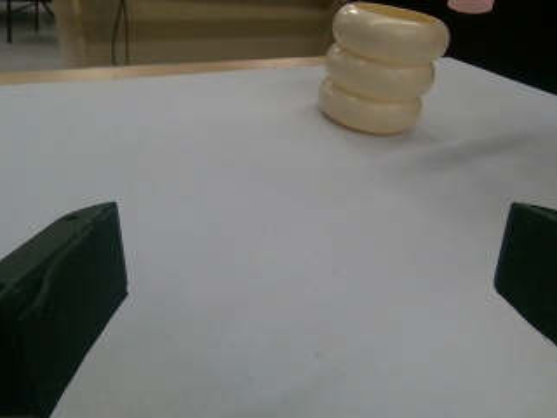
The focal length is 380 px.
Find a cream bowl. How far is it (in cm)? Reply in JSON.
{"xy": [389, 33], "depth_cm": 30.3}
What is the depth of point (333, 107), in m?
0.355
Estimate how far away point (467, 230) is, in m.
0.252
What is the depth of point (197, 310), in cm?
17.3
